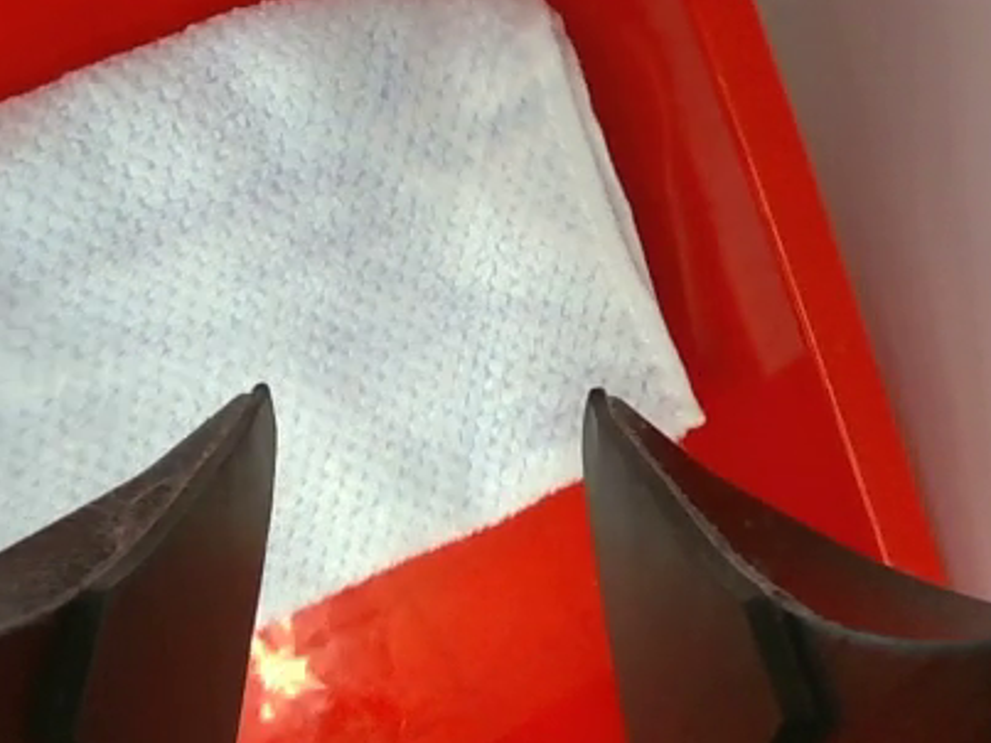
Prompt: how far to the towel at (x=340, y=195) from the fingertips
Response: 3.2 inches.

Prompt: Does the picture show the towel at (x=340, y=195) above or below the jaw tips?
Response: Above.

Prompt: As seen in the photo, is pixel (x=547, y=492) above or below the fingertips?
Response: Below.

